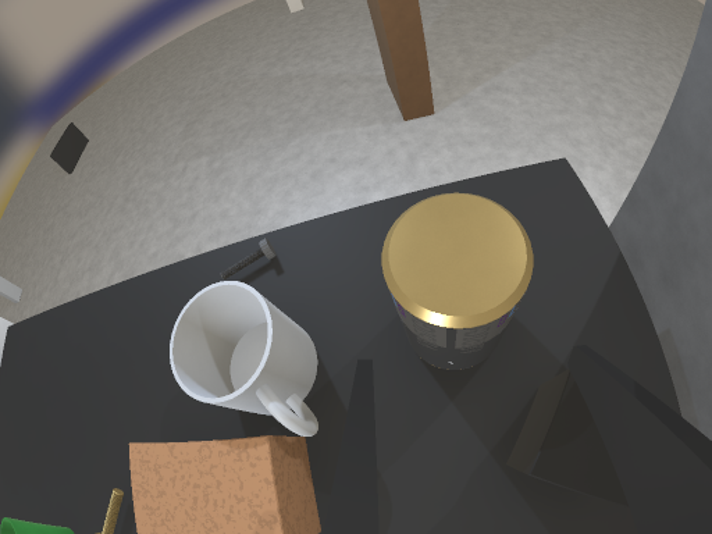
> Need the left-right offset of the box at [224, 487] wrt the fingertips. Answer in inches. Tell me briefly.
Close to 4.9in left.
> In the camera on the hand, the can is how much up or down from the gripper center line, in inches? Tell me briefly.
Shift 0.4in up to line up.
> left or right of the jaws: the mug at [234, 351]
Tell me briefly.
Left, judging by the image.
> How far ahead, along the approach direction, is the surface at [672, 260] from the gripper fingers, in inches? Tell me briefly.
8.1in along the approach axis.
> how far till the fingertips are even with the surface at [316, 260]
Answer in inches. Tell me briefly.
7.7in.
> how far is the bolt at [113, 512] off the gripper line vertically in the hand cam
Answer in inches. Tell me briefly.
Moving 9.0in down aligns it.
